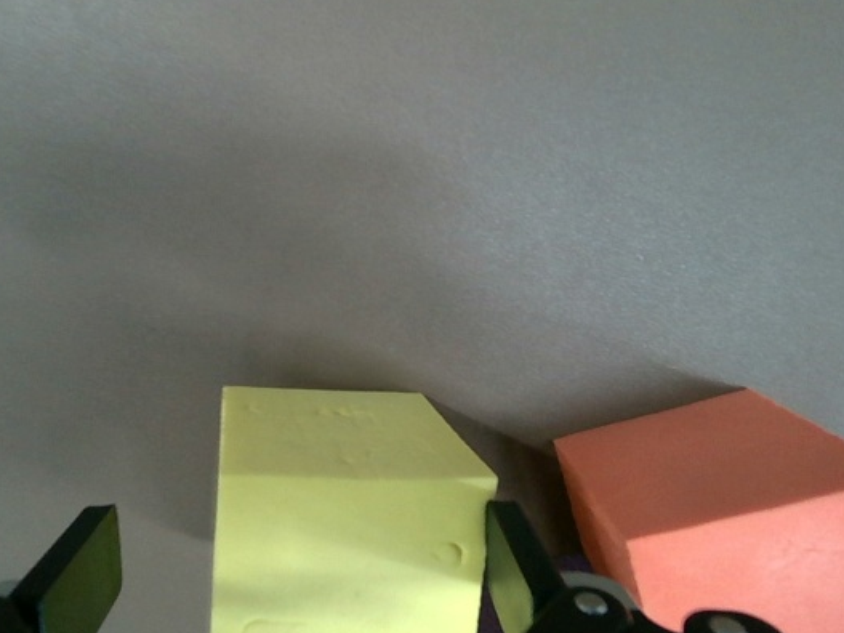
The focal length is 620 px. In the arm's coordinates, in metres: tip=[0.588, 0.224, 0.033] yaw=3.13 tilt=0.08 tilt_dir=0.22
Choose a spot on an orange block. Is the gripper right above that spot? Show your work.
Orange block: pixel (711, 502)
Spot straight below the gripper: (302, 513)
Offset right in the picture: about 0.099 m
Offset up in the picture: about 0.010 m
Picture right, in the arm's axes = (cos(yaw), sin(yaw)) = (cos(3.13), sin(3.13)) = (-1.000, 0.012)
Picture up, in the arm's axes = (-sin(yaw), cos(yaw)) = (-0.012, -1.000)
Move = offset right * picture right + offset up * picture up = 0.099 * (-1.000, 0.012) + 0.010 * (-0.012, -1.000) = (-0.099, -0.009) m
Target = tip + move = (0.588, 0.224) + (-0.099, -0.009) = (0.489, 0.215) m
Length of the move = sqrt((-0.099)^2 + (-0.009)^2) = 0.099 m
Lined up (within 0.02 m)? 0.099 >= 0.02, so no
